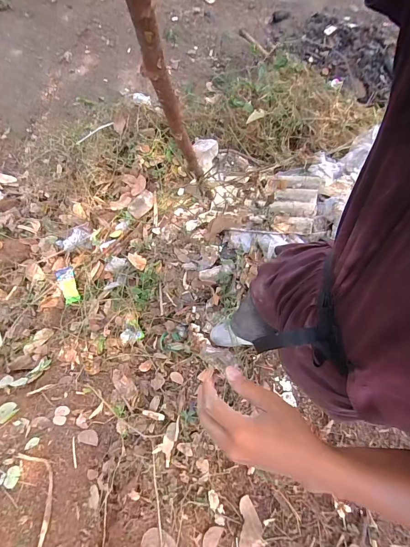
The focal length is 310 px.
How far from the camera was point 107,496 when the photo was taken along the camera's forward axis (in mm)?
946

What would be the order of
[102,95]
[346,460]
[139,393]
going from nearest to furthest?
[346,460]
[139,393]
[102,95]

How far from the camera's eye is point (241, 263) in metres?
1.285

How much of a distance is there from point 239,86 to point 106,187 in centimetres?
74.9

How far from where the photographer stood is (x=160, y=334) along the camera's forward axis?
129.2cm

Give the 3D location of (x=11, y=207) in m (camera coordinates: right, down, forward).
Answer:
(-1.009, -0.346, 1.600)

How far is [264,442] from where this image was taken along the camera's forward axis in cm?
33.0

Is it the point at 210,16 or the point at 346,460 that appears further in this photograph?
the point at 210,16

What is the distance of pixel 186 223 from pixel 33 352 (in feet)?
2.806

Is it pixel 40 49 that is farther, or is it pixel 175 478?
pixel 40 49

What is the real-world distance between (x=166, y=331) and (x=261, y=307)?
679 millimetres

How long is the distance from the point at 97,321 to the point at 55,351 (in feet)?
0.660

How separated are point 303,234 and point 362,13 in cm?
183.3

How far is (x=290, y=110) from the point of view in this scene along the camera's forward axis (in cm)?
133.5

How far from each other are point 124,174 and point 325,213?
0.923 m

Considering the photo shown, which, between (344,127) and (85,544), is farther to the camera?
(344,127)

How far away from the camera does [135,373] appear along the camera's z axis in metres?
1.221

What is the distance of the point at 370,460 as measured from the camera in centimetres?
34.4

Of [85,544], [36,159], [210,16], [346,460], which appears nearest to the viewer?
[346,460]

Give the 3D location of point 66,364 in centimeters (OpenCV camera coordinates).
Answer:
(-54.4, 35.6, 120.6)

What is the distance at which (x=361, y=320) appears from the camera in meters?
0.374

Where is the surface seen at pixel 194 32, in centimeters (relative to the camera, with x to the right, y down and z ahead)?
(-7.2, -161.5, 206.0)

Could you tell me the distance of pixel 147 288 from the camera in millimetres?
1297
